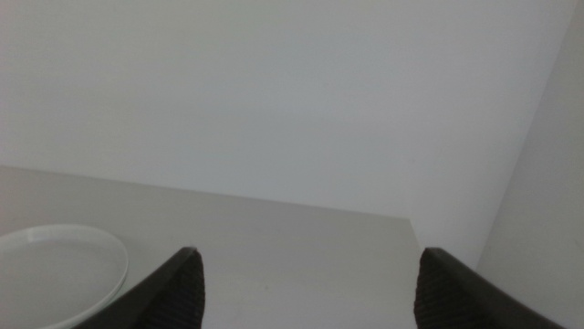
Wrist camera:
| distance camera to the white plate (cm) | 50.5 |
